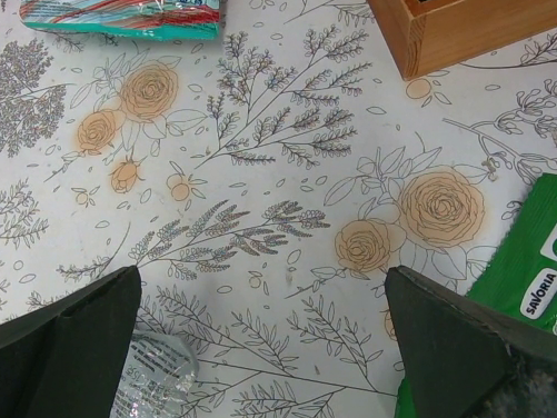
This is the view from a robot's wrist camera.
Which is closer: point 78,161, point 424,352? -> Point 424,352.
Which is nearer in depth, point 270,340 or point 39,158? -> Point 270,340.
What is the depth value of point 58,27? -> 10.5 inches.
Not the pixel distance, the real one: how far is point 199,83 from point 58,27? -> 3.8 inches.
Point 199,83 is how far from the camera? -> 10.3 inches.
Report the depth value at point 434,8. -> 7.4 inches.
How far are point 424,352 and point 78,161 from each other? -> 9.1 inches.
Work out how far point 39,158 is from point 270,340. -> 7.4 inches.
